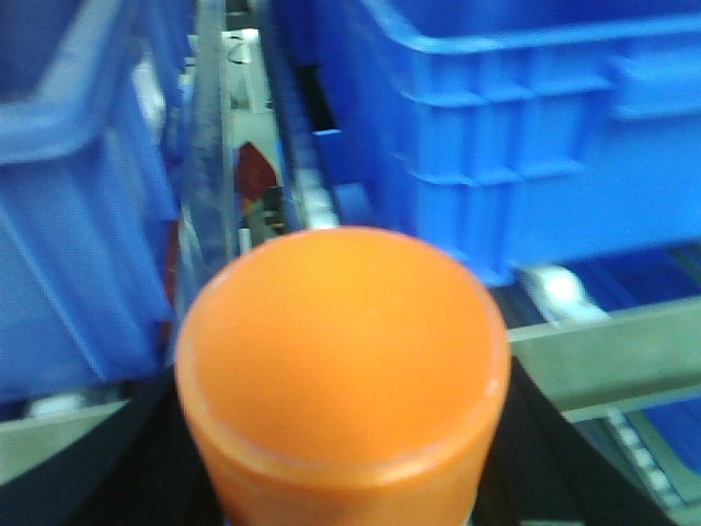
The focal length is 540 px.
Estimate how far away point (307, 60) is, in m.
0.675
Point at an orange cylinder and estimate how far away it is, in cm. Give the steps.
Location: (342, 351)
Edges: (175, 376), (508, 376)
Apparent size = 508 - 175 = 333 px
Actual size ≈ 4.7 cm
Distance from the camera = focal length * actual size / apparent size = 540 * 4.7 / 333 = 7.6 cm
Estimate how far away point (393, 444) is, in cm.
6.8
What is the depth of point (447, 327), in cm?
8.0
